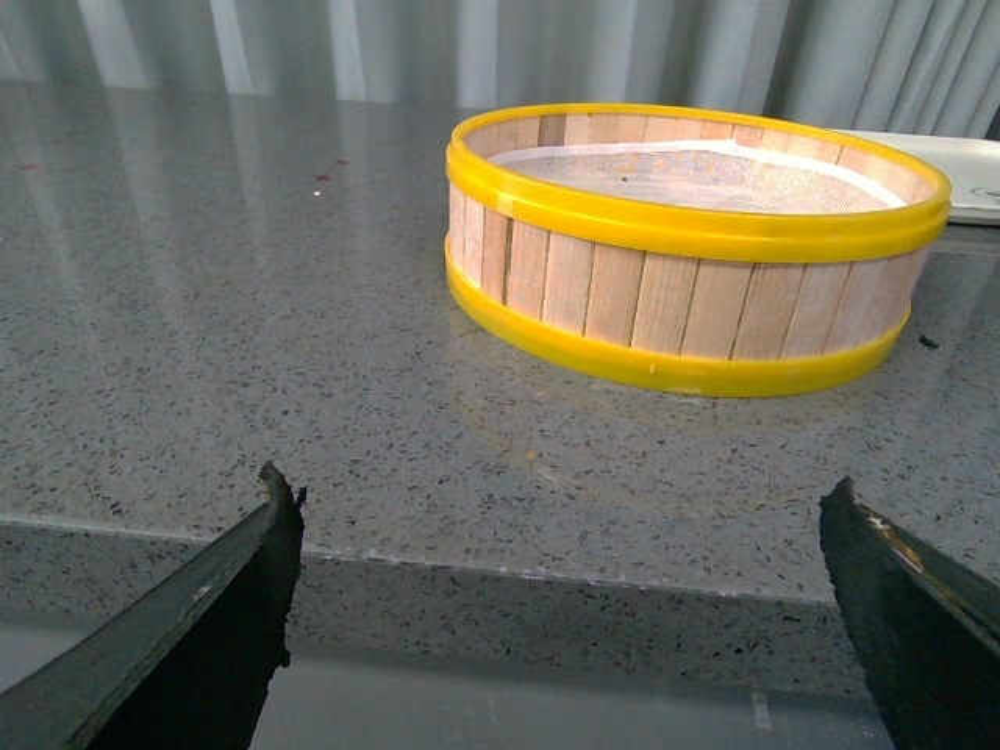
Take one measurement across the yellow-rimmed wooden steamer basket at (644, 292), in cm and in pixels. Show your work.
True size ≈ 18.6 cm
Edges: (450, 225), (918, 275)
Apparent size = √((918 - 450)² + (275 - 225)²) = 471 px
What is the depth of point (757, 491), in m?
0.189
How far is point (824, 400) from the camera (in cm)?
23.2
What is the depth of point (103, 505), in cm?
17.3
